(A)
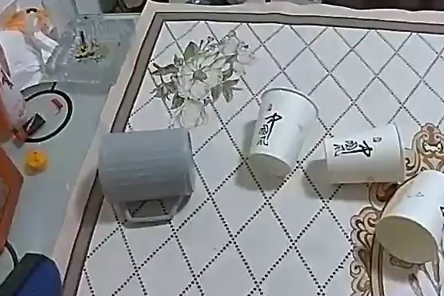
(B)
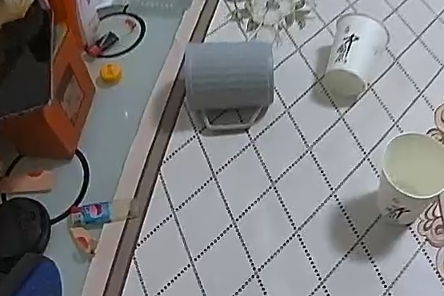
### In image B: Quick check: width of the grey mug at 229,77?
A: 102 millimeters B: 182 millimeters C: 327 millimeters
A: 102 millimeters

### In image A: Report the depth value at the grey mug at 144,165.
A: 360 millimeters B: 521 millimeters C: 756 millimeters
B: 521 millimeters

